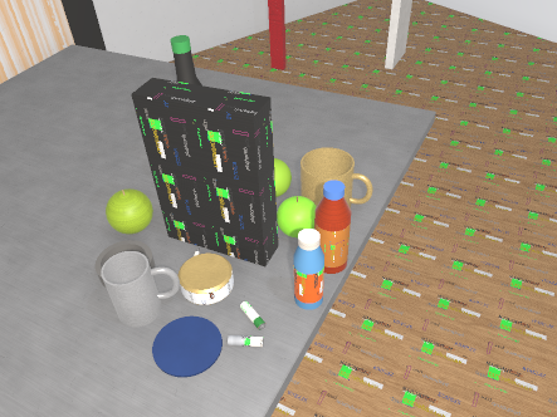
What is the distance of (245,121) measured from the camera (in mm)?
641

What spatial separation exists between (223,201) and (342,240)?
190 millimetres

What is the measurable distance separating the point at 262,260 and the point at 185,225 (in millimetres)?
145

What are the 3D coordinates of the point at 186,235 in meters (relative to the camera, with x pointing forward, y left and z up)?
(0.850, 0.159, -0.047)

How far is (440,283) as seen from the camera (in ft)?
5.636

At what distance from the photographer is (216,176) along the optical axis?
72.7 centimetres

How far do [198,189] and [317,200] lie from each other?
219 mm

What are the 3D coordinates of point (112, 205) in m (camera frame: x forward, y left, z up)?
(0.842, 0.286, 0.006)

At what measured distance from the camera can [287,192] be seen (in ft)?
3.146

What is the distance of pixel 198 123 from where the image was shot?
678mm

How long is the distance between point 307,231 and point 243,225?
13.0cm

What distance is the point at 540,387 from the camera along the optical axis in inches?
55.82

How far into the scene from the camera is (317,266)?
27.03 inches

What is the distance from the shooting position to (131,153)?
42.76 inches

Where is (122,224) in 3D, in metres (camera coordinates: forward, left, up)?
(0.841, 0.269, -0.027)

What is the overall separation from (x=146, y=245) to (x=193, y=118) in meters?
0.262

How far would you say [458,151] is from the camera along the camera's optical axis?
2300mm

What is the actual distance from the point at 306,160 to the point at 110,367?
473 millimetres
